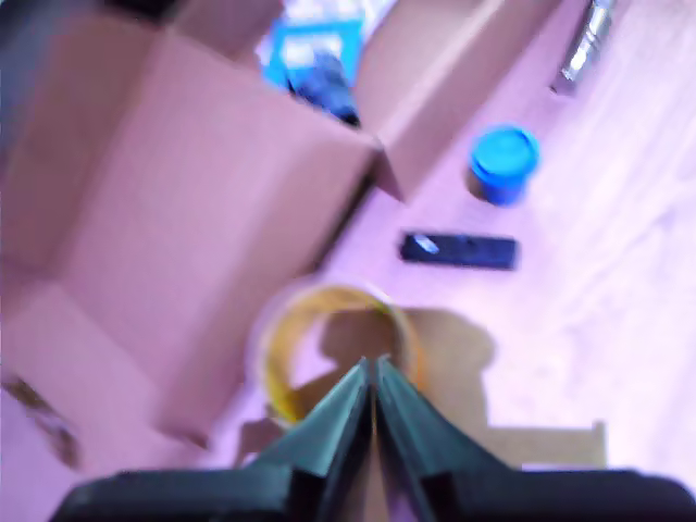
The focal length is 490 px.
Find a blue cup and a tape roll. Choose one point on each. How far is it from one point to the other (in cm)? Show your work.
Blue cup: at (506, 152), depth ≈ 26.8 cm
Tape roll: at (308, 305), depth ≈ 27.8 cm
Gap across the image ≈ 13.7 cm
Depth gap = 27.8 − 26.8 = 1.0 cm
Straight-line distance = √(gap across the image² + depth gap²) = √(13.7² + 1.0²) = 13.7 cm
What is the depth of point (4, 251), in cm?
34.0
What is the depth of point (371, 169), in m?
0.31
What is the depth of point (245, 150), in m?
0.30
